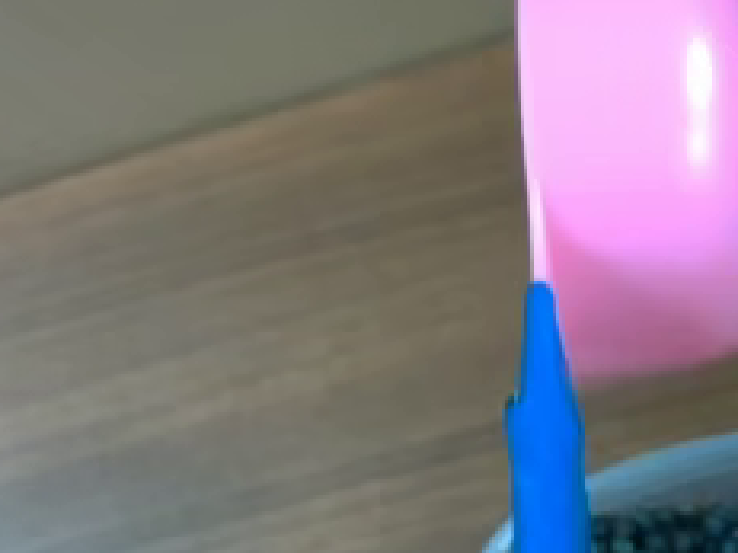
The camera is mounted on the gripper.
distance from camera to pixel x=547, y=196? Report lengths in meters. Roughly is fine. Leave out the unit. 0.12
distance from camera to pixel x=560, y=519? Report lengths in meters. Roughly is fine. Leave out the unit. 0.08
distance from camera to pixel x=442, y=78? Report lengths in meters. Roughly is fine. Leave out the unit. 0.58
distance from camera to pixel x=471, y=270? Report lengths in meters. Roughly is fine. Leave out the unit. 0.51
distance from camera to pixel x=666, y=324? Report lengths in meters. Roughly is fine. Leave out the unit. 0.13
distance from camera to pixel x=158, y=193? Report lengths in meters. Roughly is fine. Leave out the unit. 0.60
